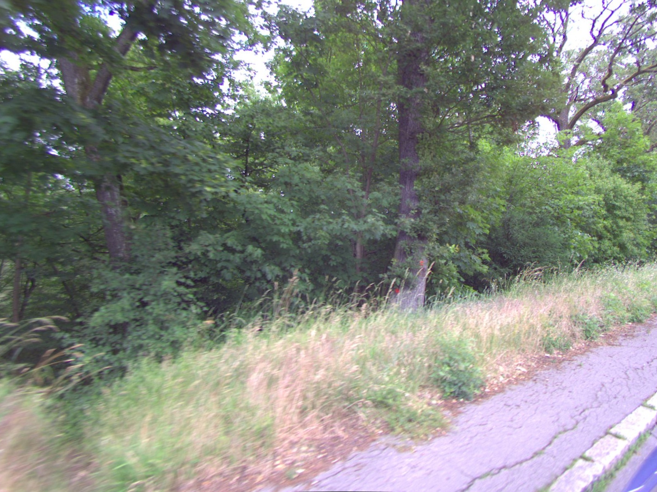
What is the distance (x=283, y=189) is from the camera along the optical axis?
9348 mm

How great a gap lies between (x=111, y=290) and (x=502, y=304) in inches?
244

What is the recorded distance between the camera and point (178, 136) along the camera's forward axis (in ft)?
17.0

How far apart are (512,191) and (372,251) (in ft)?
22.2

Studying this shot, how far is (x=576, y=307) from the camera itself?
6094 millimetres

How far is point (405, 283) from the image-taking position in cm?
881

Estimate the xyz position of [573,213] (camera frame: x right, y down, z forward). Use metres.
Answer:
(8.81, -1.12, 14.27)

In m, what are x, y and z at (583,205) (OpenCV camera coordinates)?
(9.32, -1.42, 14.51)

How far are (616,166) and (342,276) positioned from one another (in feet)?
48.2

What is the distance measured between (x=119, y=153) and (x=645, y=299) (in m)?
9.36

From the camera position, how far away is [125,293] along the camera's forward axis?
5891 mm

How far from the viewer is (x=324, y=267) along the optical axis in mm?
9247

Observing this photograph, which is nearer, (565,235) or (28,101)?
(28,101)

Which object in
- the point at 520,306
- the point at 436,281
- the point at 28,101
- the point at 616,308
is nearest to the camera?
the point at 28,101

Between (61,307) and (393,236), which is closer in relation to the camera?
(393,236)

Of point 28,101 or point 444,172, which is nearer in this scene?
point 28,101

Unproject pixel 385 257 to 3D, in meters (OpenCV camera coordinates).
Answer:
(1.49, 0.29, 10.44)

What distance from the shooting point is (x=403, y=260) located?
891cm

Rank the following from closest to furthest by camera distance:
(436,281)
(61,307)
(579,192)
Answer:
(436,281)
(61,307)
(579,192)

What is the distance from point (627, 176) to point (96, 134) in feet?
63.4

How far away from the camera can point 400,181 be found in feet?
30.0

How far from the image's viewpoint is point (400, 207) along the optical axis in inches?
362

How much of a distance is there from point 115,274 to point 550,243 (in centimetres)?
1123
